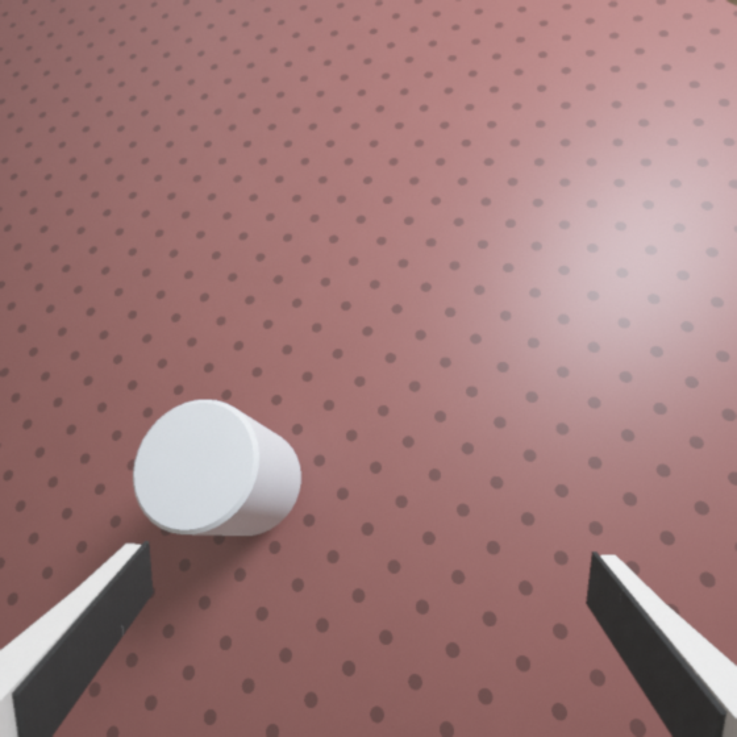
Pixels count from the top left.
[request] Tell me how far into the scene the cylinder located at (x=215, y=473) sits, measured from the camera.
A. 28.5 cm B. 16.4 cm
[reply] B.
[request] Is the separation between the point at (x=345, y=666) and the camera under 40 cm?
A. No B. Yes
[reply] B.
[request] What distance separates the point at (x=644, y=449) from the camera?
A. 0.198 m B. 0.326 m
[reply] A.
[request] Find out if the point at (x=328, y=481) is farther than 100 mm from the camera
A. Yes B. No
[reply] A.
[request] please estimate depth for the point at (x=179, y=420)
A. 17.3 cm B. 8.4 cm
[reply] A.
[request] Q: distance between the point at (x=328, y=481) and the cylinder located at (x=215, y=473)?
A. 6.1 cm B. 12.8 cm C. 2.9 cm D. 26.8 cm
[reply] A.
